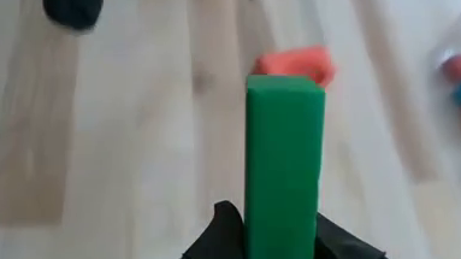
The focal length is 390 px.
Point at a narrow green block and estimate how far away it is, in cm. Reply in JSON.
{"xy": [285, 99], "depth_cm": 7.2}
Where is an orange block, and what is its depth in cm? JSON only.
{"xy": [307, 60], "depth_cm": 31.6}
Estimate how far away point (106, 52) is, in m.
0.31
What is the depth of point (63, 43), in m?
0.30
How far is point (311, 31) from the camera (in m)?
0.38
